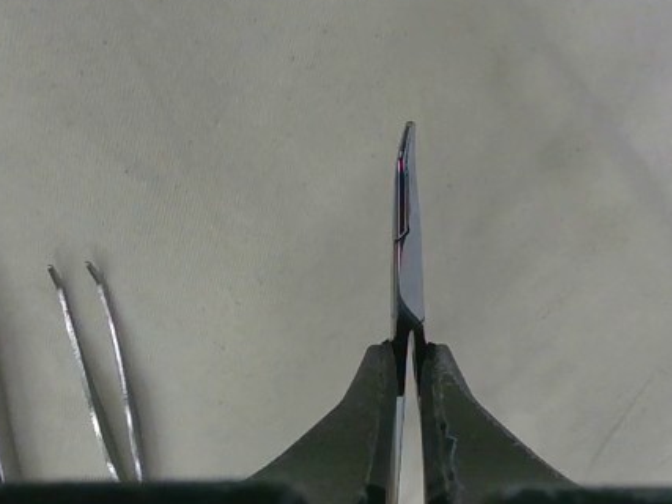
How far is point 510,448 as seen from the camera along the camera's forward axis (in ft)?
0.28

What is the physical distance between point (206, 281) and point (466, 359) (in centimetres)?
7.4

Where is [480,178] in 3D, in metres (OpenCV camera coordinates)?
(0.037, -0.018, 0.168)

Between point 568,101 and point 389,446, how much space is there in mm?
110

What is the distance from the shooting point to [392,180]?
16.5 centimetres

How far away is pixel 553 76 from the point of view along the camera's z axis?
16.1 cm

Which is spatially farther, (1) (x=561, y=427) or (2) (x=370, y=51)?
(1) (x=561, y=427)

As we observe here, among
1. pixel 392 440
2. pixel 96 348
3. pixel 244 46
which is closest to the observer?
pixel 392 440

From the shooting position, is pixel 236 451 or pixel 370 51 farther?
pixel 236 451

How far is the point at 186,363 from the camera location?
0.18m

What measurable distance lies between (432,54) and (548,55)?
29 mm

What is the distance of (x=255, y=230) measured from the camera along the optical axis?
16.6cm

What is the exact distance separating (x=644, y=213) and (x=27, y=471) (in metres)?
0.18

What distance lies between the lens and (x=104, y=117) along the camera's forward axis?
0.15 meters

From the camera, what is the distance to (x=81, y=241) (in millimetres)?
161

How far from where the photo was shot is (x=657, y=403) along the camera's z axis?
0.21 meters

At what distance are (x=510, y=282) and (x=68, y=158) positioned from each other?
0.11m

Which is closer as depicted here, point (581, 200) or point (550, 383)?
point (581, 200)

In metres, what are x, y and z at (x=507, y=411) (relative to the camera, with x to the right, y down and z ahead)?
(0.052, 0.048, 0.198)

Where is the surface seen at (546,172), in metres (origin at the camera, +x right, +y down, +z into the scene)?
(0.054, -0.020, 0.170)

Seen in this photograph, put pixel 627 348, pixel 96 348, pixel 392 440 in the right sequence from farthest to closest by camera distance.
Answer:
1. pixel 627 348
2. pixel 96 348
3. pixel 392 440

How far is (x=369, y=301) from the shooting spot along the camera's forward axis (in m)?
0.18
